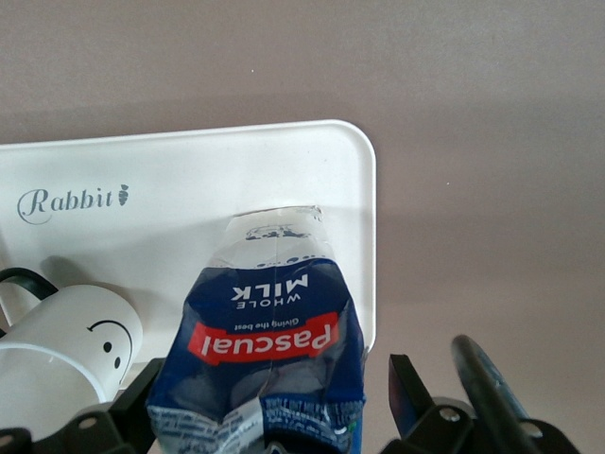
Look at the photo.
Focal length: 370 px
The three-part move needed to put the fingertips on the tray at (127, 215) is 12.7 cm left, 5.6 cm up and 13.0 cm forward.
